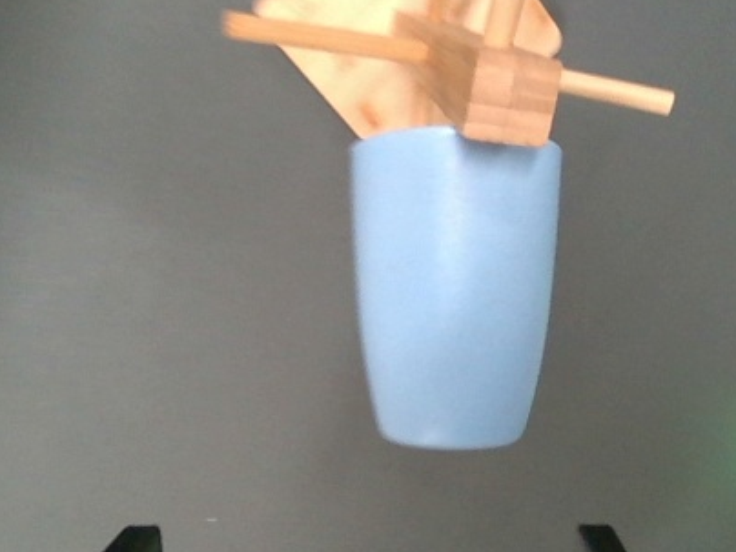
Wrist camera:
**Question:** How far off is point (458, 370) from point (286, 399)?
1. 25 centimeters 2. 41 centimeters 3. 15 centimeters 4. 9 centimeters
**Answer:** 2. 41 centimeters

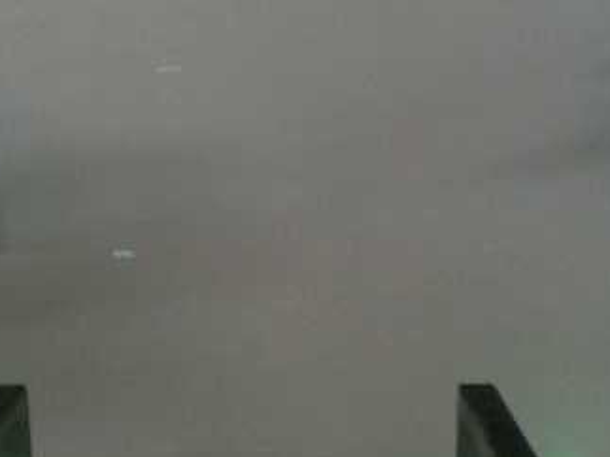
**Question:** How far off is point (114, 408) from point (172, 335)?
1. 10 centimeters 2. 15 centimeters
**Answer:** 1. 10 centimeters

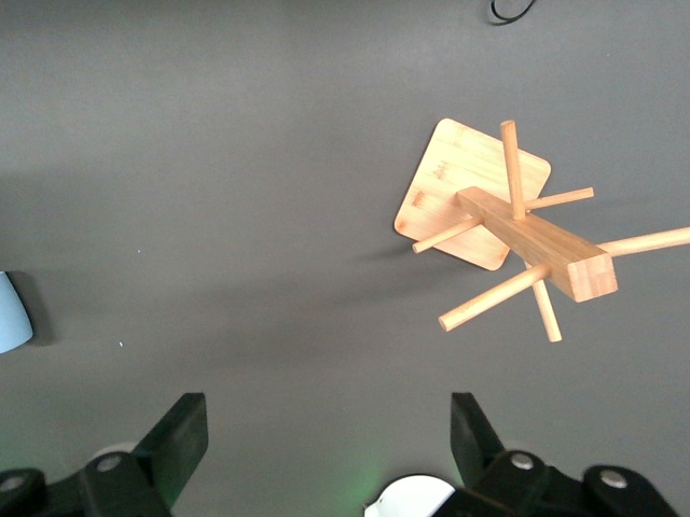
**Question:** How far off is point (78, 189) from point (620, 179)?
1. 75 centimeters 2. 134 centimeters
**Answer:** 1. 75 centimeters

